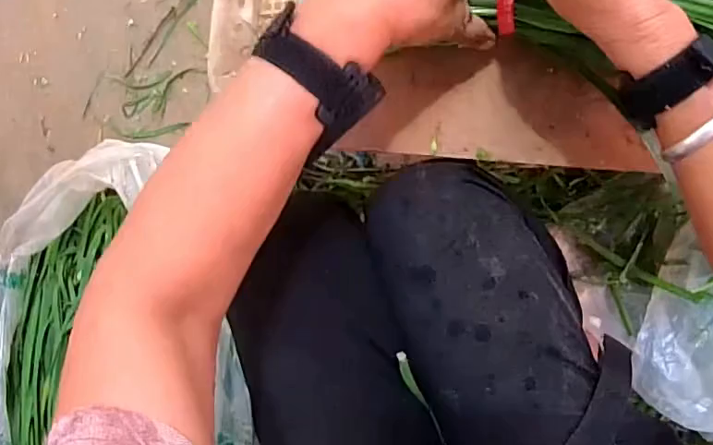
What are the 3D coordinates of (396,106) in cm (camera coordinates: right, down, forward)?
(2.8, -8.4, 40.8)

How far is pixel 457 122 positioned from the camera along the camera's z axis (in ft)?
1.301

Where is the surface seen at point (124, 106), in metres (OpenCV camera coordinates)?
(-0.394, -0.173, 0.874)

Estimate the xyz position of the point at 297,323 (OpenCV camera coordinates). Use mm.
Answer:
(-43, 72, 400)

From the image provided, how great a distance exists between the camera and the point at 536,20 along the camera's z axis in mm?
345

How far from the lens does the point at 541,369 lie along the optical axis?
0.366 m

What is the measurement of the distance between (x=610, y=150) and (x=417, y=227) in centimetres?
14.9

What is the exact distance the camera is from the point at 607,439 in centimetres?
36.1

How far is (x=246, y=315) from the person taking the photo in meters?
0.410

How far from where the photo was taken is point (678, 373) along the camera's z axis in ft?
1.885

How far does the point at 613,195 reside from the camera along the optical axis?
26.24 inches

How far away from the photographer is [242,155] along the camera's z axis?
0.265 metres

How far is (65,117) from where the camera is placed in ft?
2.965
